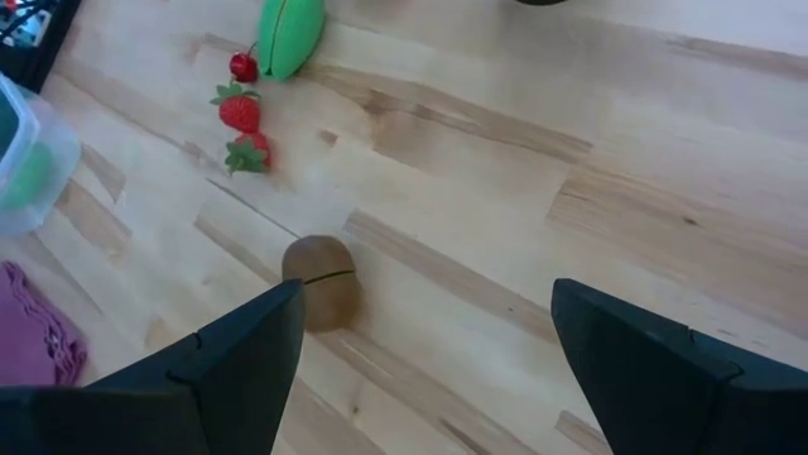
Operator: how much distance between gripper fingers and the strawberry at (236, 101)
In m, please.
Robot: 0.310 metres
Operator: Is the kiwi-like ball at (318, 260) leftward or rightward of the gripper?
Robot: Left
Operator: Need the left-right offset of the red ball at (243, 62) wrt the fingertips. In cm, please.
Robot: 15.4 centimetres to the left
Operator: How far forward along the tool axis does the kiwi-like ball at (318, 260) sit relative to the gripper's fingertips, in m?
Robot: 0.143 metres
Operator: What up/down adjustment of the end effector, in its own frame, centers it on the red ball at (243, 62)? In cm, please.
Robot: 6.3 centimetres up
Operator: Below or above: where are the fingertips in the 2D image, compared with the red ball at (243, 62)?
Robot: Below
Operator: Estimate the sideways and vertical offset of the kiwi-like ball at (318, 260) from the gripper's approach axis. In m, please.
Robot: 0.065 metres to the left, 0.059 metres down
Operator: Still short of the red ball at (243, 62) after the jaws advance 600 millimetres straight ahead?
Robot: No
